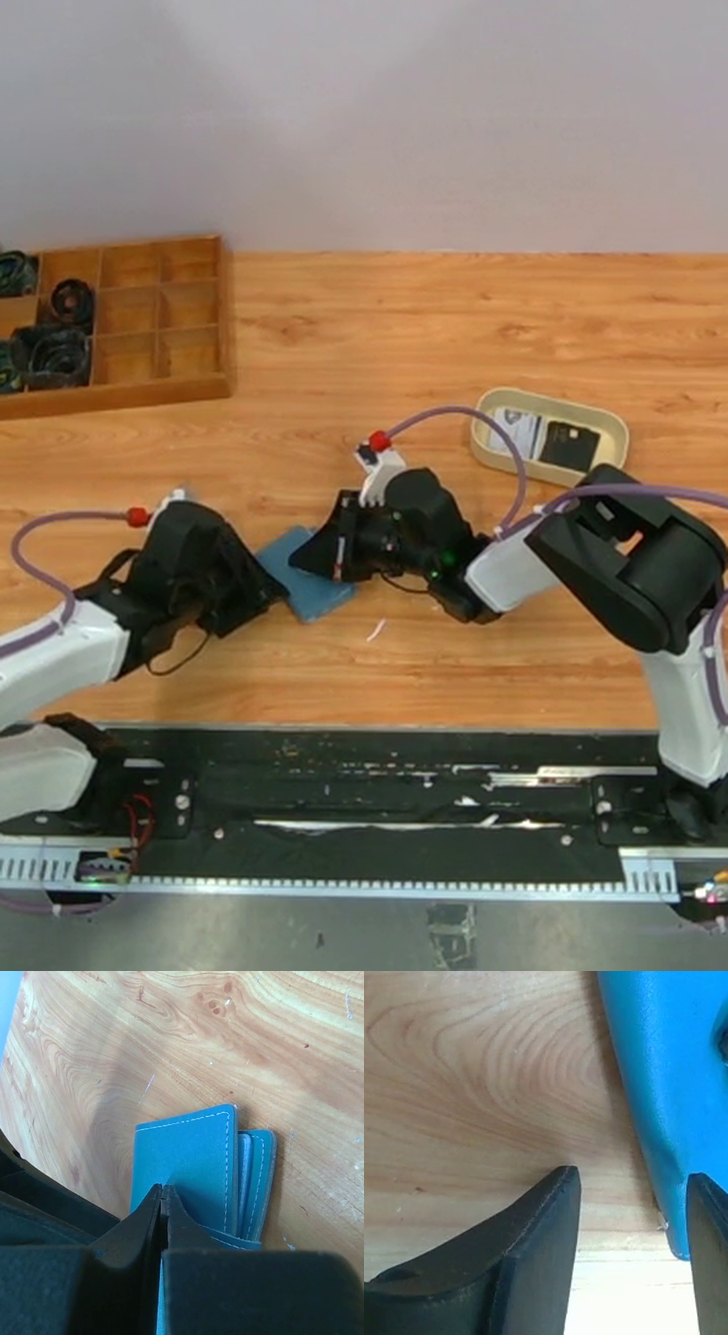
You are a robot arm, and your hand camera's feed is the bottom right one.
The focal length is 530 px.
Prompt: Is the separation between the spot at (510,1215) and the camera under 5.5 cm? (yes/no)
Response: No

Prompt: Where along the depth axis is the closed card holder @ (708,1061), counting from the camera? Give it in centimetres. Round it. Digits only.
Response: 14

Prompt: Estimate how far from the lens the spot at (432,1228) is. Give it in centimetres. Round it. Digits only.
Response: 14

Prompt: please estimate depth for the spot at (662,1321)
Give it in centimetres. Round it. Digits only.
Response: 21

